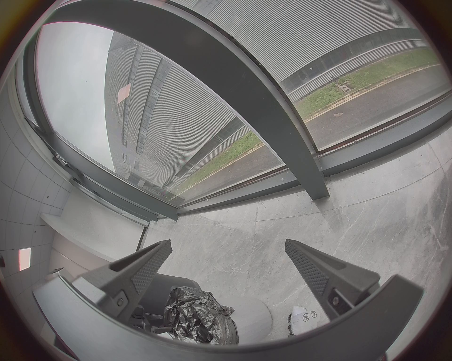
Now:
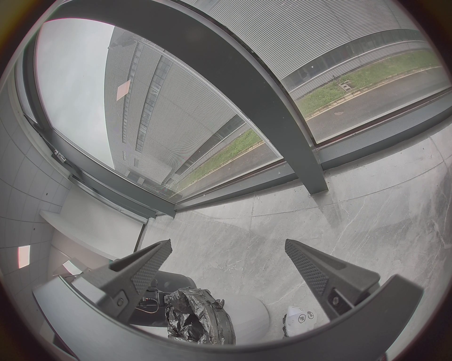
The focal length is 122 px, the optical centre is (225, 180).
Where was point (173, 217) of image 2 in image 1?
[175, 221]
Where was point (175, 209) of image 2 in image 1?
[178, 213]
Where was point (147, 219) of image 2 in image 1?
[148, 222]
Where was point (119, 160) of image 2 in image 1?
[119, 163]
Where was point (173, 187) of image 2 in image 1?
[174, 189]
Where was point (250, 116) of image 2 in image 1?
[259, 130]
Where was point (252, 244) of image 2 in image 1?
[256, 247]
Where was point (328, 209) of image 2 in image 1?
[330, 214]
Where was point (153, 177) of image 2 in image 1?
[153, 180]
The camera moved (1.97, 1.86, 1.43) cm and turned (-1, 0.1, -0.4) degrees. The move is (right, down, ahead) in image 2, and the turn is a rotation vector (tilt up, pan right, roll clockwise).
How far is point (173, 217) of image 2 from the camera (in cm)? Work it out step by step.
Match in image 1: (175, 221)
Lens distortion: small
Without the rotation = (175, 221) rotated by (1, -0.1, 0.4) degrees = (175, 218)
Shift in x = 175 − 173 = 2 px, too small to triangulate
Estimated depth ≈ 139.8 cm
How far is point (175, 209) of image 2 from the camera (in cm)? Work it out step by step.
Match in image 1: (178, 213)
Lens distortion: small
Without the rotation = (178, 213) rotated by (1, -0.1, 0.4) degrees = (178, 210)
Shift in x = 178 − 175 = 3 px, too small to triangulate
Estimated depth ≈ 137.4 cm
